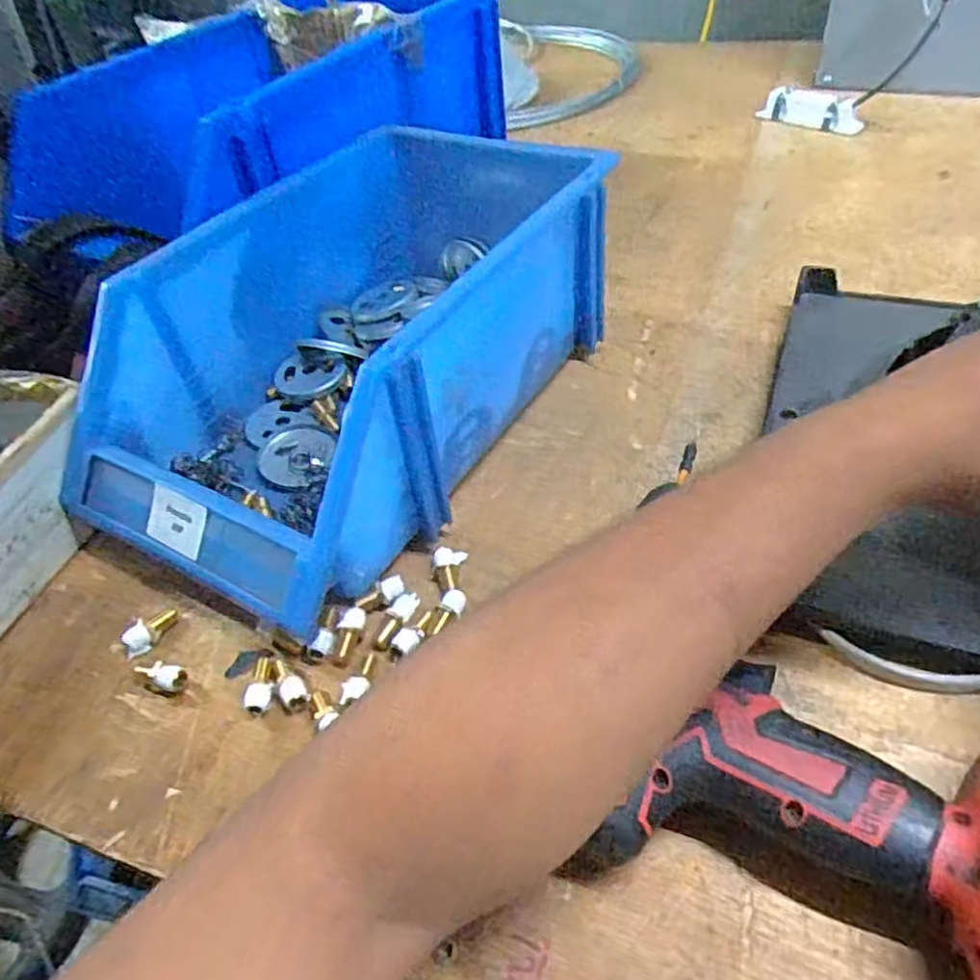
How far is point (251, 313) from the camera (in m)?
0.369
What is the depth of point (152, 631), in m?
0.367
